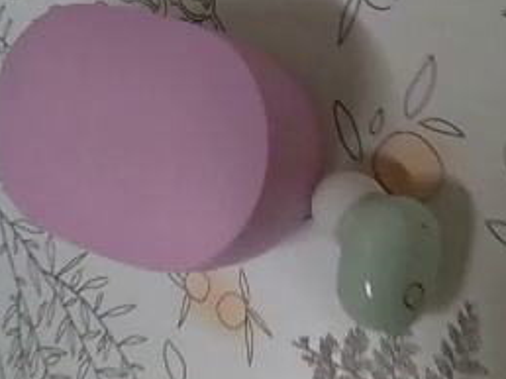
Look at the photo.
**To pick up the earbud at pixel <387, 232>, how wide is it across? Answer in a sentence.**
The true width of the earbud at pixel <387, 232> is 0.6 inches.

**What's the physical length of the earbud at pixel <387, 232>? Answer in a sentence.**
The true length of the earbud at pixel <387, 232>, not its pixel size, is 1.1 inches.

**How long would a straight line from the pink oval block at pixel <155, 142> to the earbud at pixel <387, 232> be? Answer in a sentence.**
distance from the pink oval block at pixel <155, 142> to the earbud at pixel <387, 232> is roughly 1.5 inches

